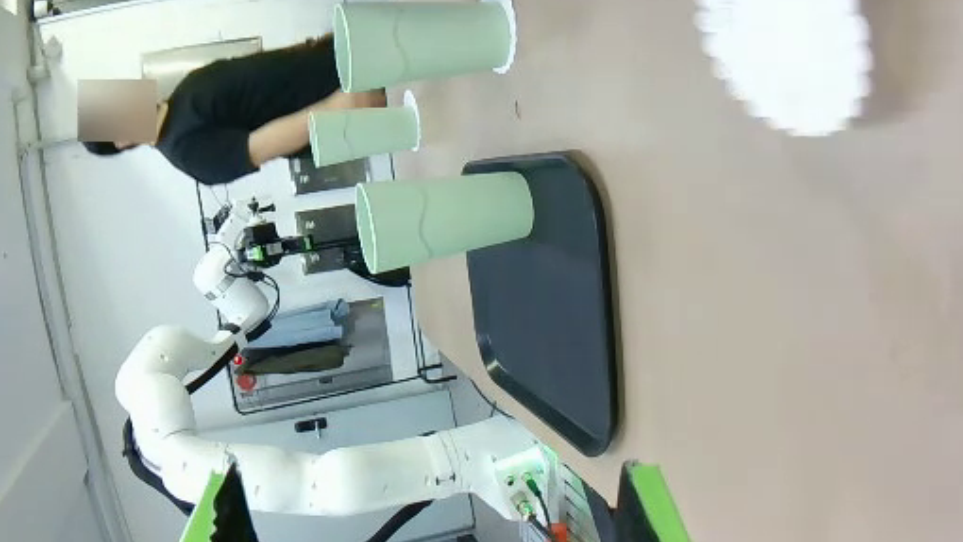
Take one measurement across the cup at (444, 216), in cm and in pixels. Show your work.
Real size ~ 6.8 cm
Edges: (439, 180), (451, 253)
Apparent size = sqrt((451 - 439)**2 + (253 - 180)**2) = 74 px
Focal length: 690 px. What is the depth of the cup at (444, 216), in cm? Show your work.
Distance = focal length * real size / apparent size = 690 * 6.8 / 74 = 63.4 cm
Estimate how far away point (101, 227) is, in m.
3.992
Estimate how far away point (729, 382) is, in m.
0.393
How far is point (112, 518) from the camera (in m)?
4.127
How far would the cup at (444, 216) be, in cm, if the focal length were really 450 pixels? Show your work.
Distance = focal length * real size / apparent size = 450 * 6.8 / 74 = 41.4 cm
